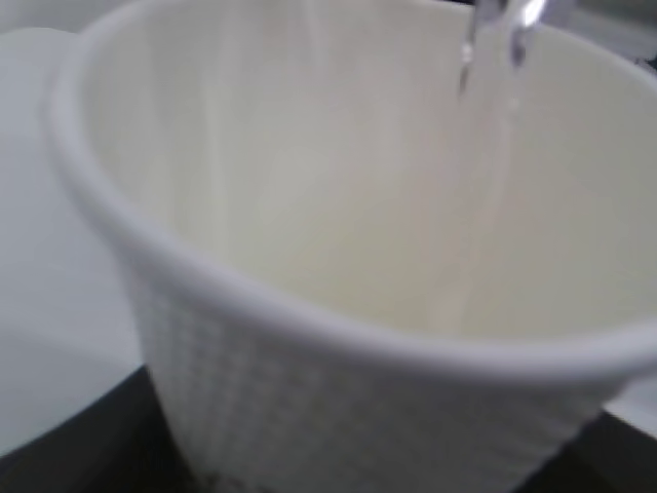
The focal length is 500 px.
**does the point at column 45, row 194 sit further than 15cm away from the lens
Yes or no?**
Yes

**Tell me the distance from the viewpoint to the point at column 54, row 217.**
29.7cm

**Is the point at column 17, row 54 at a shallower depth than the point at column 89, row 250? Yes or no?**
No

